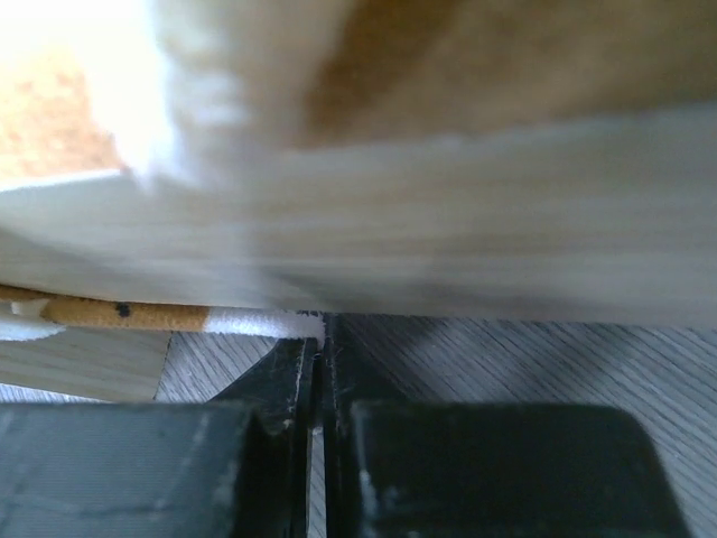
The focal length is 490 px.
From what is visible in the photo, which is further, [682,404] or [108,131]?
[682,404]

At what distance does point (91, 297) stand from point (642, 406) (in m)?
0.133

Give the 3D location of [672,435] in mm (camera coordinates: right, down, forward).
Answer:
(72, 38, 115)

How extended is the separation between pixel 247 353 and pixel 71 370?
0.056m

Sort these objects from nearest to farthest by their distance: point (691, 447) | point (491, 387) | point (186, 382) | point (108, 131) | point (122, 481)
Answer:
point (122, 481), point (108, 131), point (691, 447), point (491, 387), point (186, 382)

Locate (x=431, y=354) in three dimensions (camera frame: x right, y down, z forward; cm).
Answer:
(2.1, 2.5, 14.2)

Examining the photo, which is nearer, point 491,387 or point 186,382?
point 491,387

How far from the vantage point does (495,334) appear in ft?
0.449

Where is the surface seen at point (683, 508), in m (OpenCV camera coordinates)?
(0.071, 0.052, 0.109)

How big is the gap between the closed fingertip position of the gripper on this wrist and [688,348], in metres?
0.096

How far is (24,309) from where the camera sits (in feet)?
0.339

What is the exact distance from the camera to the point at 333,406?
83mm

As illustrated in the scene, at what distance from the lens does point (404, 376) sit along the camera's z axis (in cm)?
14.2

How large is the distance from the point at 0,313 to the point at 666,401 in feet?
0.497

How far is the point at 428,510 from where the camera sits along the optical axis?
31 mm

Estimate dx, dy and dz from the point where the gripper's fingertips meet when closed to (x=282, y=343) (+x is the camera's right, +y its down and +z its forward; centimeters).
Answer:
(-0.6, 0.0, -3.4)

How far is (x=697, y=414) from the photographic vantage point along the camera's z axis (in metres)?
0.114

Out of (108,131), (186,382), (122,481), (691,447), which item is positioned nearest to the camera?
(122,481)

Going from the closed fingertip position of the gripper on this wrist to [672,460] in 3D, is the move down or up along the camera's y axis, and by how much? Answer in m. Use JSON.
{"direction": "down", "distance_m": 0.026}

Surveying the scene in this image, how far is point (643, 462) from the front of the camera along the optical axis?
1.33 inches

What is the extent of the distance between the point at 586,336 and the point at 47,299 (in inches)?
5.24

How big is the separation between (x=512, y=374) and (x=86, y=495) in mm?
118

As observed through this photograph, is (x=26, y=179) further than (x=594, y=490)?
Yes

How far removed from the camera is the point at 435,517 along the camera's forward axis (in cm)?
3.0

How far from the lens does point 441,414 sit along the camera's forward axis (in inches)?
1.38

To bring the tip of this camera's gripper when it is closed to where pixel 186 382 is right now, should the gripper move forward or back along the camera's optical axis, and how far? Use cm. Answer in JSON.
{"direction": "forward", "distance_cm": 2.0}
